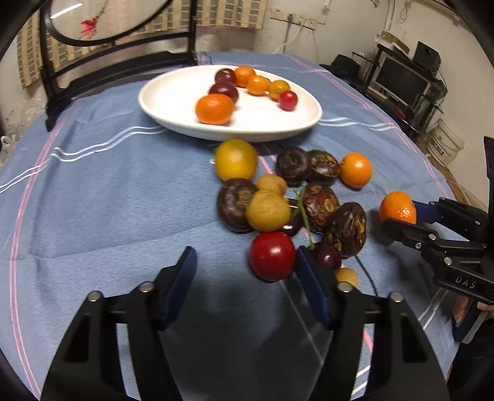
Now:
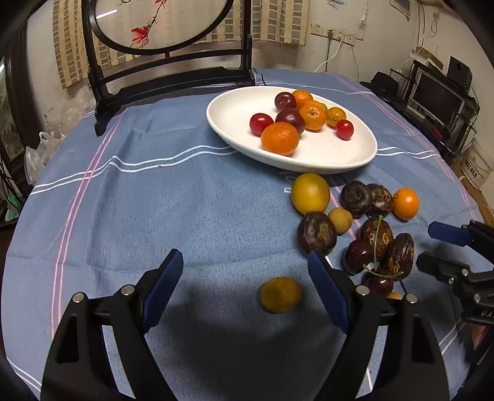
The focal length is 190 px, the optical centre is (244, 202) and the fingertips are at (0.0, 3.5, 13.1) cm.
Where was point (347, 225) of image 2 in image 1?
[278, 191]
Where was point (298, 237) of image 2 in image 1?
[218, 208]
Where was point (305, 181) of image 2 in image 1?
[227, 147]
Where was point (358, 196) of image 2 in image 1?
[294, 161]
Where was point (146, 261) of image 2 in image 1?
[77, 245]
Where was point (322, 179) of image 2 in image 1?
[248, 144]
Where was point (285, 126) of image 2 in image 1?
[217, 97]
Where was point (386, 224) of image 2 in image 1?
[329, 189]
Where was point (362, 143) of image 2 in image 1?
[305, 111]
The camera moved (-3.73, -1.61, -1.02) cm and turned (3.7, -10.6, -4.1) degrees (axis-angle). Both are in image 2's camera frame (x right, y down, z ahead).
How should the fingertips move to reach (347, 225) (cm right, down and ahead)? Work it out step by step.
Same point in image 1: (278, 191)
Lens distortion: too large to triangulate
Estimated depth ≈ 15.1 cm
Right of the camera ≈ 9.1 cm
Down from the camera ≈ 2.0 cm
Offset = (right, down, depth) - fingertips = (9.1, 2.0, 15.1) - (0.0, 3.5, 13.1) = (9.1, -1.5, 2.0) cm
Between the fingers? no
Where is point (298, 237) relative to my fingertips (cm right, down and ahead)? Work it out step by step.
Same point in image 1: (218, 208)
Lens distortion: small
Without the rotation = (218, 208) rotated by (-3.7, 10.6, 4.1) degrees = (252, 220)
Disparity in x = 252 - 298 = -46 px
Pixels from centre = 252 - 244 = 8 px
Depth = (focal length × move right - pixels from centre × move ahead) / disparity = (190 × (-3.73) - 8 × (-1.02)) / (-46) = (-708.7 - (-8.16)) / (-46) = -700.54 / (-46) = 15.2 cm
Right of the camera ≈ 4.5 cm
Down from the camera ≈ 2.9 cm
Offset = (right, down, depth) - fingertips = (4.5, 2.9, 15.2) - (0.0, 3.5, 13.1) = (4.5, -0.6, 2.1) cm
Between the fingers? no
